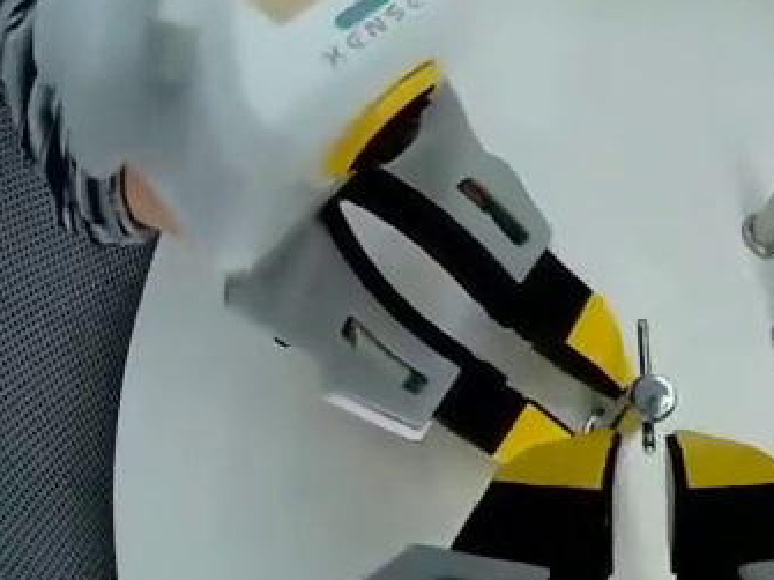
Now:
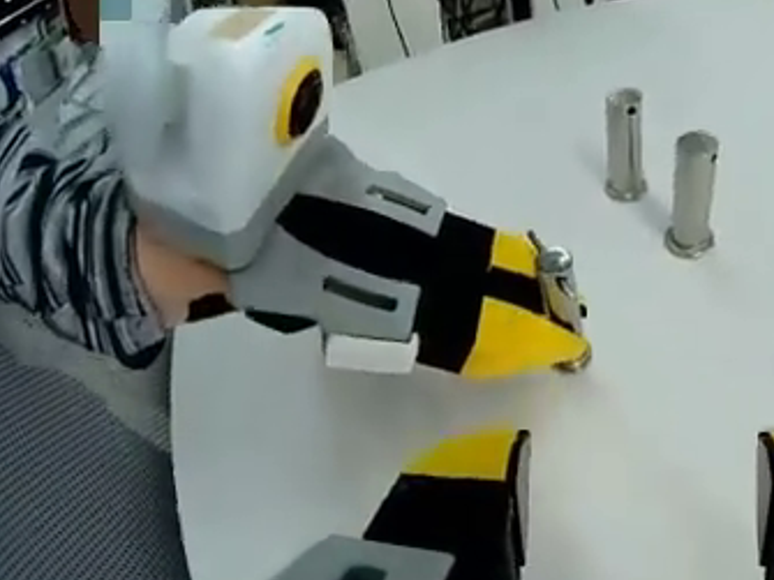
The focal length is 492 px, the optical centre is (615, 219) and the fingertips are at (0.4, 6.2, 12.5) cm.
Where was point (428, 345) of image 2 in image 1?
[449, 428]
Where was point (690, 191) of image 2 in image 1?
out of view
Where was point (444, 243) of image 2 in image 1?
[525, 294]
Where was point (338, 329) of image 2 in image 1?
[341, 386]
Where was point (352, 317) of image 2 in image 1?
[363, 381]
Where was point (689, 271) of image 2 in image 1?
out of view
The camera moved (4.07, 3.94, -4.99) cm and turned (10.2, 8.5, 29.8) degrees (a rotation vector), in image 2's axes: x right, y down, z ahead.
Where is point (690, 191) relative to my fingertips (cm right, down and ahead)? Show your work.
Same point in image 1: out of view, so can't triangulate
Estimated depth ≈ 23.2 cm
Right of the camera = (x - centre x) · depth / focal length = (690 - 615) · 23.2 / 492 = 3.5 cm
Down from the camera = (y - centre y) · depth / focal length = (191 - 219) · 23.2 / 492 = -1.3 cm
From the fingertips = (right, down, depth) - fingertips = (3.5, -1.3, 23.2) - (0.4, 6.2, 12.5) = (3.1, -7.5, 10.7) cm
Between the fingers? no
